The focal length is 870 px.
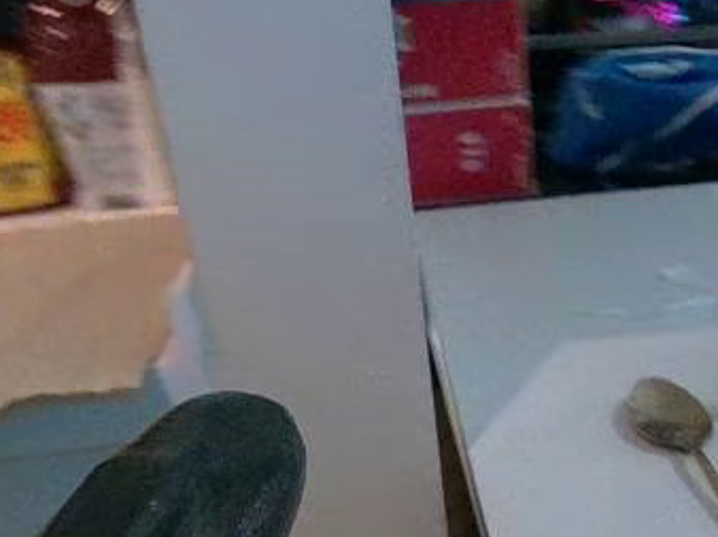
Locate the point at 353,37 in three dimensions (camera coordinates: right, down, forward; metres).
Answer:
(-0.001, -0.082, 0.322)

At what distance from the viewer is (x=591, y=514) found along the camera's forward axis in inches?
13.68

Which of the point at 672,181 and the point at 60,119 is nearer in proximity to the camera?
the point at 60,119

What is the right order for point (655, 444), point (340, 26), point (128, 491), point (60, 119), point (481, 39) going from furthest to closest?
point (481, 39), point (60, 119), point (655, 444), point (340, 26), point (128, 491)

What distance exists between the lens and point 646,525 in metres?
0.335

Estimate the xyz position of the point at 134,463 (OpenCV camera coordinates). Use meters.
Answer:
(-0.020, 0.017, 0.079)

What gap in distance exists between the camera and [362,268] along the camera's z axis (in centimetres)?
34.9

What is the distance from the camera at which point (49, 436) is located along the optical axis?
0.363 meters

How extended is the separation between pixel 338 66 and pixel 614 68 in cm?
74.3

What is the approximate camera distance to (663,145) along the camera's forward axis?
985 mm

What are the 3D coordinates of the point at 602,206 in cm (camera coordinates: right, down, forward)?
(24.1, -6.2, 84.5)

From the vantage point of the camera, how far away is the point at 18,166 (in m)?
0.675

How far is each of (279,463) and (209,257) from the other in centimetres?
25.9

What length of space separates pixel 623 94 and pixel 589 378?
1.928 ft

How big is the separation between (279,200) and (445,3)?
630 millimetres

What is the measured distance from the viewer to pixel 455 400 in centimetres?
47.2

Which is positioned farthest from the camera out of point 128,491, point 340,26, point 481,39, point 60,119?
point 481,39

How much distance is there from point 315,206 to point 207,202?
4.0cm

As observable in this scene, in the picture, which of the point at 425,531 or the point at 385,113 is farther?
the point at 425,531

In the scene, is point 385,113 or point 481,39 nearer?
point 385,113

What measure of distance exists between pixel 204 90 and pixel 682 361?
30.3 centimetres

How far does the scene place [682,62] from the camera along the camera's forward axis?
3.180 ft

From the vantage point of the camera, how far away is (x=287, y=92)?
328 mm
